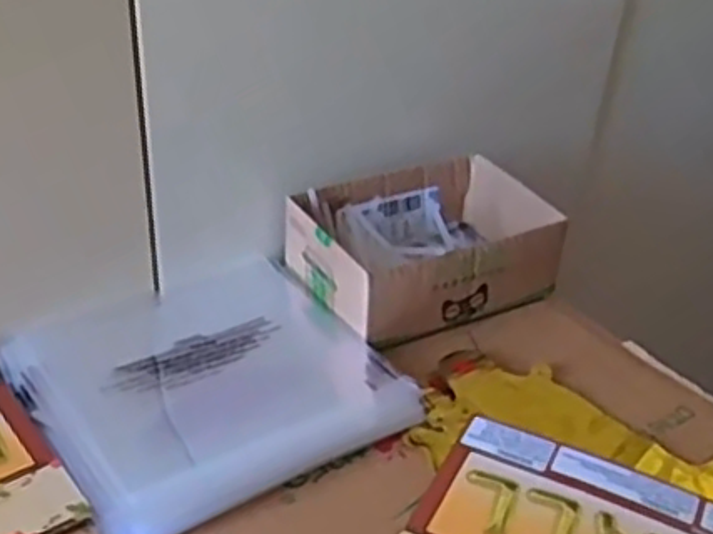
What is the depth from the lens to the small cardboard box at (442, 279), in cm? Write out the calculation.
Opposite edges: (293, 275), (564, 214)
Real size across the view: about 21.5 cm
Size in the image = sqrt((564 - 293)^2 + (275 - 214)^2) = 278 px
Focal length: about 960 px
Distance from the camera = focal length * real size / size in the image = 960 * 21.5 / 278 = 74.2 cm
